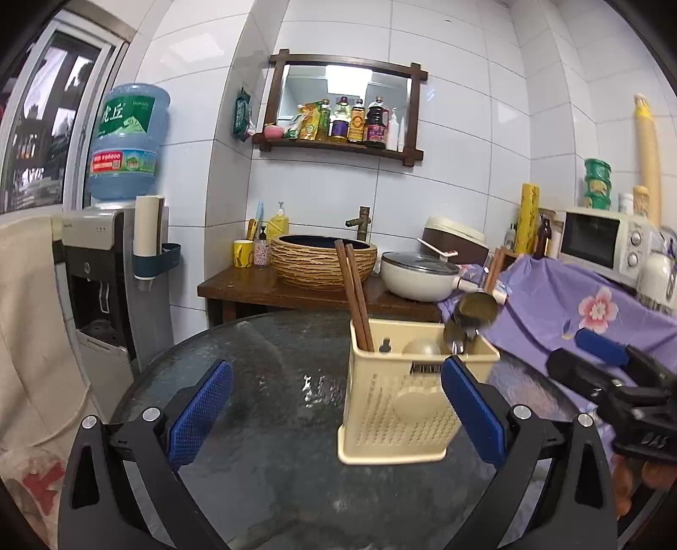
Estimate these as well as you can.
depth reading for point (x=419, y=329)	27 centimetres
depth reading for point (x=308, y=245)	107 centimetres
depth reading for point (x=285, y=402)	34 centimetres
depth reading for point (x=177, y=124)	66 centimetres
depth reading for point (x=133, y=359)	62 centimetres
